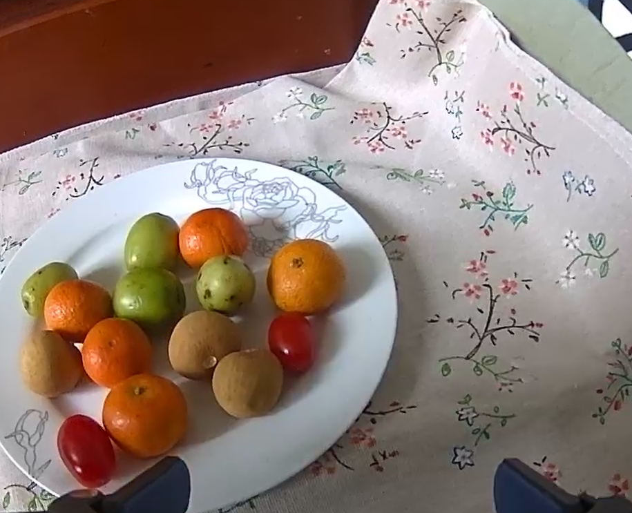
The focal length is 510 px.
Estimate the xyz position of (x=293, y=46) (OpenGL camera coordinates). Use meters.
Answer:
(-0.017, 0.153, -0.351)

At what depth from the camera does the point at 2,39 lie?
0.271 m

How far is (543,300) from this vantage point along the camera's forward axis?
242mm

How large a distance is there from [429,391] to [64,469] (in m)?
0.154

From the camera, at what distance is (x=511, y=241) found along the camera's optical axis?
0.267 meters

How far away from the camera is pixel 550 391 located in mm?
201

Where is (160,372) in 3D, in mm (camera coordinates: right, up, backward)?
(-67, -48, -208)

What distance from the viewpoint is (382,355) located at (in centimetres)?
20.6

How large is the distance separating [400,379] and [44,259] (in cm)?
19.5

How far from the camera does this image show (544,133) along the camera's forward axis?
24.2cm

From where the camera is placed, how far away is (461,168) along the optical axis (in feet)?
1.001

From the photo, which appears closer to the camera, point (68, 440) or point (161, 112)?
point (68, 440)

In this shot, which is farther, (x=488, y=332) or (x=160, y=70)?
(x=160, y=70)

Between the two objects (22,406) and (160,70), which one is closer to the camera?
(22,406)

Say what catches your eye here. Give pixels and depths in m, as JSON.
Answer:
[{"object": "dark wooden cabinet", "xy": [107, 17], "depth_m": 0.291}, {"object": "floral tablecloth", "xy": [590, 328], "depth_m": 0.223}, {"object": "white plate", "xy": [369, 266], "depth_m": 0.241}]

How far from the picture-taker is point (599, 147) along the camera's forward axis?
0.209 meters

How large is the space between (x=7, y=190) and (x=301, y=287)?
0.230m

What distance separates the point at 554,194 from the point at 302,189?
0.444ft
